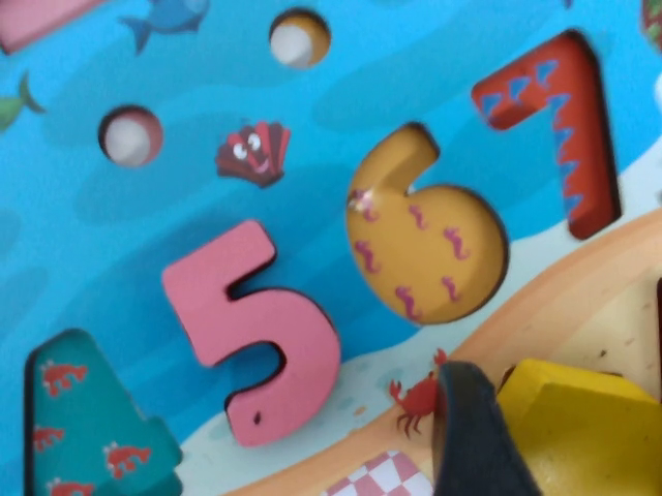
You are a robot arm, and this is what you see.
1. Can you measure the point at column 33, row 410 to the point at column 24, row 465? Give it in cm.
1.1 cm
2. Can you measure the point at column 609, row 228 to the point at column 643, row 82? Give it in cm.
3.3 cm
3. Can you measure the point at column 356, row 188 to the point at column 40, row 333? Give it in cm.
7.0 cm
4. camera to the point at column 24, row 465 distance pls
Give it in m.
0.126 m
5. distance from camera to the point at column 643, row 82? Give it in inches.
5.4 in
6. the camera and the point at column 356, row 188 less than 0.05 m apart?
nope
